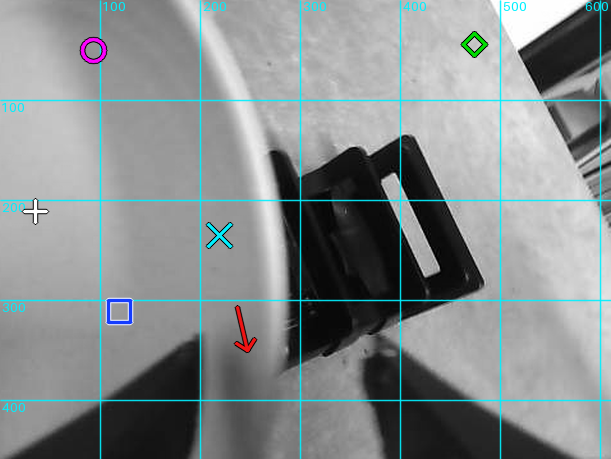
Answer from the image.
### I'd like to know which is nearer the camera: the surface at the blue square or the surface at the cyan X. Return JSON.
{"value": "surface at the cyan X"}

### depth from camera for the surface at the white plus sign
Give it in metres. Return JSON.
{"value_m": 0.173}

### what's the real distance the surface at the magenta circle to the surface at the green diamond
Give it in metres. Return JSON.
{"value_m": 0.760}

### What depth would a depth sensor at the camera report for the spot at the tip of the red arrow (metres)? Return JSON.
{"value_m": 0.117}

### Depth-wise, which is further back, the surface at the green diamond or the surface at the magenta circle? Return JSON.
{"value": "surface at the green diamond"}

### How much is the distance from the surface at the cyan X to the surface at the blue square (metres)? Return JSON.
{"value_m": 0.048}

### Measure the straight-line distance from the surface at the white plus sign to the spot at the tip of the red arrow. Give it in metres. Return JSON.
{"value_m": 0.094}

